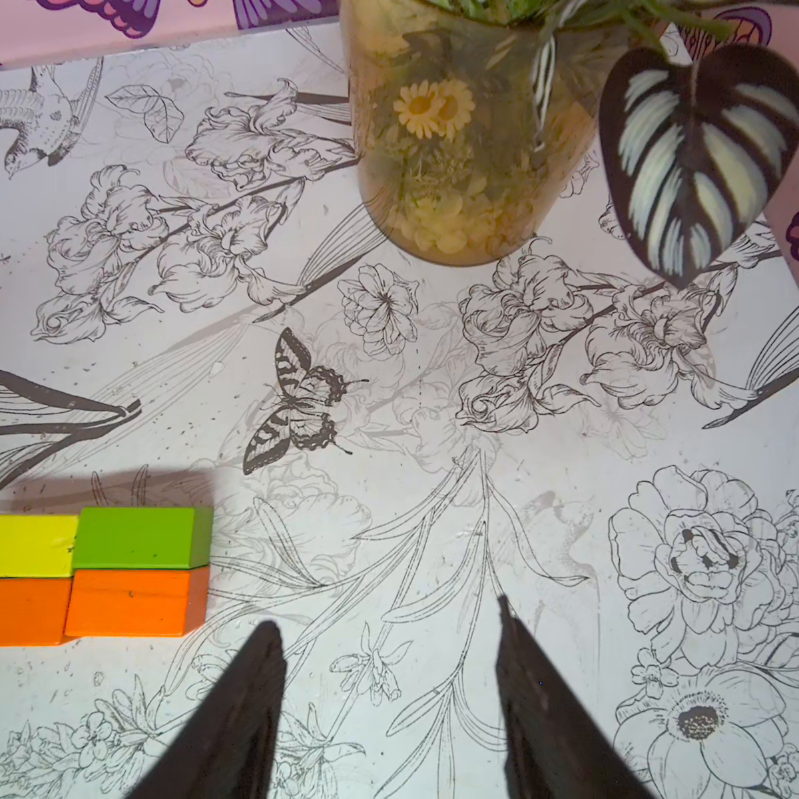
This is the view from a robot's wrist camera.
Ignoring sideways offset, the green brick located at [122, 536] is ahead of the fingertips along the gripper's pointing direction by 117 mm.
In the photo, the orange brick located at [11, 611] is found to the left of the gripper.
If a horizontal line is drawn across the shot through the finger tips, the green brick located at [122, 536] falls above it.
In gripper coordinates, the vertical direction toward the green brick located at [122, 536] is down.
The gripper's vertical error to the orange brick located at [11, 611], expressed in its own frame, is 107 mm down.
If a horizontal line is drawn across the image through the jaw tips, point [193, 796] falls below it.
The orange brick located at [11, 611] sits 228 mm from the camera.
